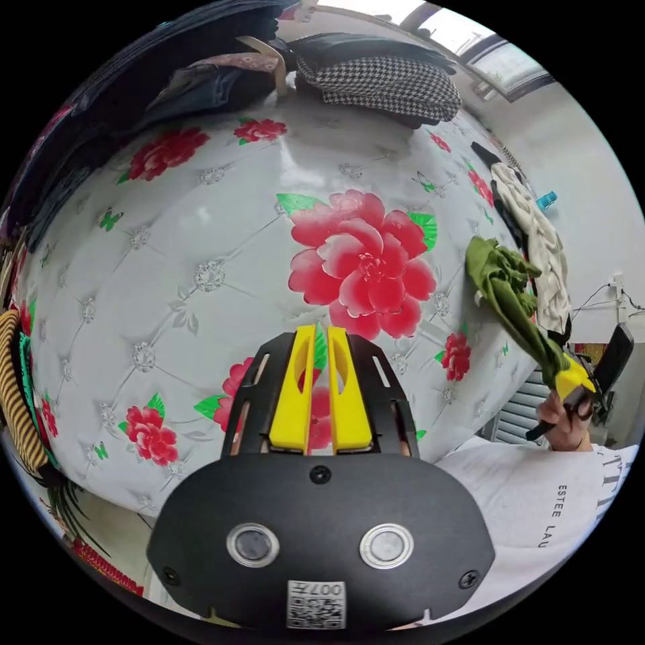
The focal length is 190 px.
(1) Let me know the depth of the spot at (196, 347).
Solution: 18.5 cm
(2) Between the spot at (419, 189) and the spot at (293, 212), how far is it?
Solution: 26.8 cm
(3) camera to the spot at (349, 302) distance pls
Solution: 23.2 cm
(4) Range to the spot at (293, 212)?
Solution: 21.9 cm
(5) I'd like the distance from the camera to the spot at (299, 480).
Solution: 4.4 cm
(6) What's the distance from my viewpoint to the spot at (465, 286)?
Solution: 29.9 cm
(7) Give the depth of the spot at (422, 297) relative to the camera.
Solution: 26.4 cm
